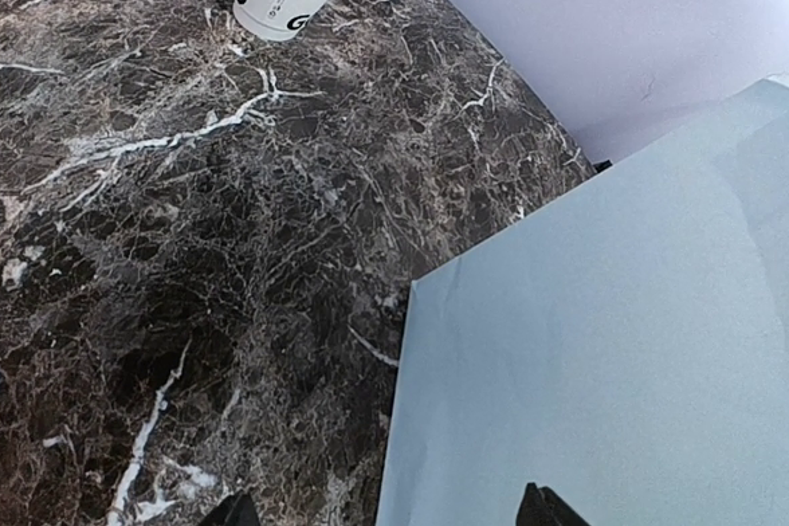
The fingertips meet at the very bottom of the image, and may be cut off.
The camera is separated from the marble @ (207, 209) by 249 millimetres.
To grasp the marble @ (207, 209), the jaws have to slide left.
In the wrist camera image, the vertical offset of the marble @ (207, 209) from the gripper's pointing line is 19 millimetres up.
